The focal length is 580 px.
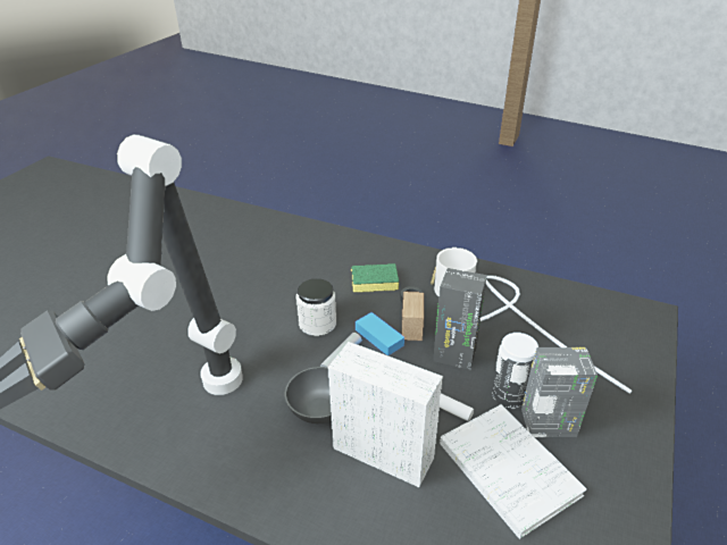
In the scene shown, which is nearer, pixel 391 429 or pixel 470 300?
pixel 391 429

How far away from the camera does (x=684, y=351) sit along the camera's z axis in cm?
237.6

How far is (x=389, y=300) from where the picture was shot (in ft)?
4.404

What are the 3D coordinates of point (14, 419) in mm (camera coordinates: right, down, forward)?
(-652, 275, 1074)

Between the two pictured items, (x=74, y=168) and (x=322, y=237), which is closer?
(x=322, y=237)

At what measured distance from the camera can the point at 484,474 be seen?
0.950 meters

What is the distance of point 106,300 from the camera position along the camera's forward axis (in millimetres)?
733

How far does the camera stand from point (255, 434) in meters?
1.042

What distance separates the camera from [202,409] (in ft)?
3.573

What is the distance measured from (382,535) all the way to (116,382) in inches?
24.06

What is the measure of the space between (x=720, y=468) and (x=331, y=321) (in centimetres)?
155.0

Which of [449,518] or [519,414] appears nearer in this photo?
[449,518]

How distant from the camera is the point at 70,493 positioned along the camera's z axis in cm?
188.3

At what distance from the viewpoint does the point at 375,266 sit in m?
1.403

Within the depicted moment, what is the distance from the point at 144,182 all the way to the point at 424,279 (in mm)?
775

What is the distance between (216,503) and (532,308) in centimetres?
78.8

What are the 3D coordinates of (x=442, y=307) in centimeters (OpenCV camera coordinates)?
(15.0, 6.6, 109.2)
